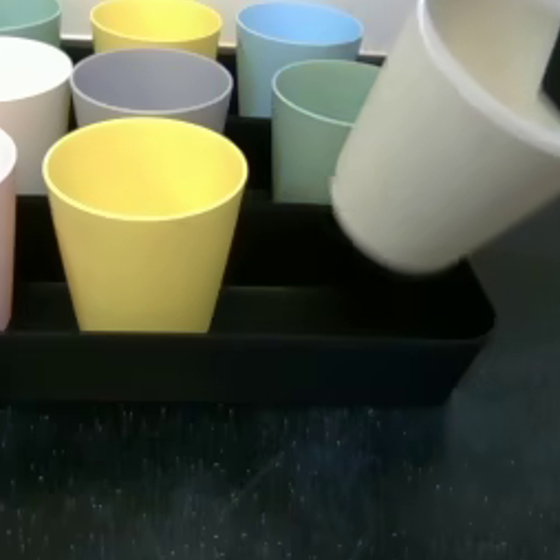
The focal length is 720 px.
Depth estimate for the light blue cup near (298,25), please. 44.8 centimetres.
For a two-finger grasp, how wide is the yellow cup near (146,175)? 6.3 centimetres.
